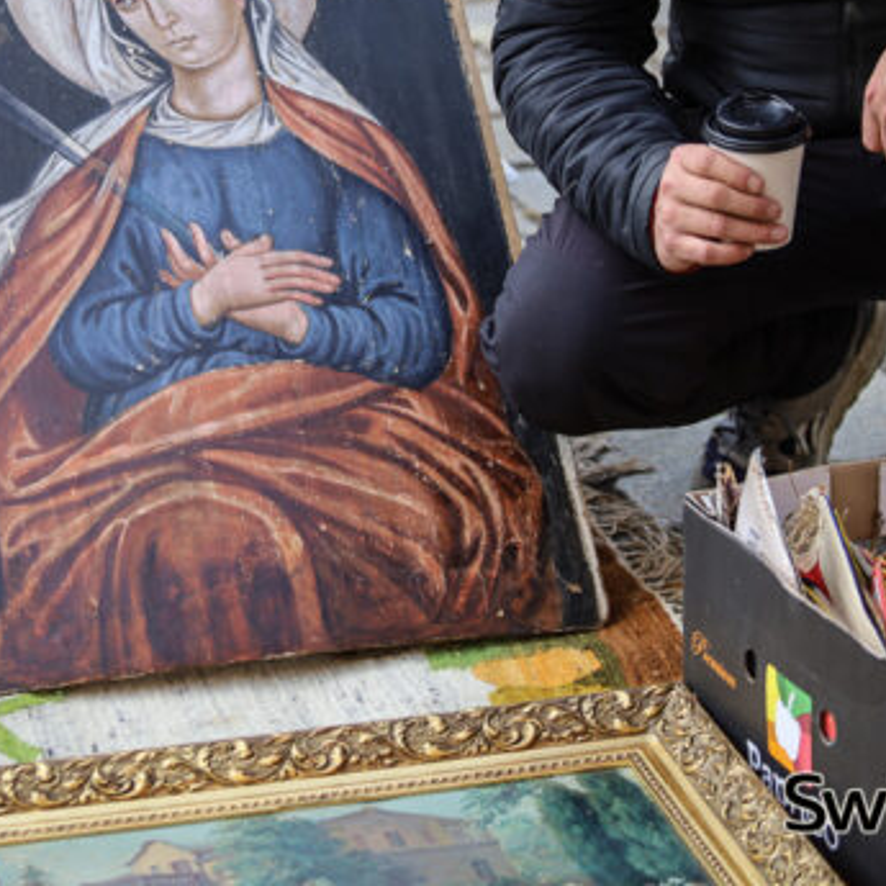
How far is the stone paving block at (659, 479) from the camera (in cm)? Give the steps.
Edge pixels: (604, 441), (705, 441)
True span ≈ 13.6 cm
Span in the image = 705 - 604 = 101 px
Focal length ≈ 2100 px
Depth = focal length * true span / span in the image = 2100 * 13.6 / 101 = 282.8 cm
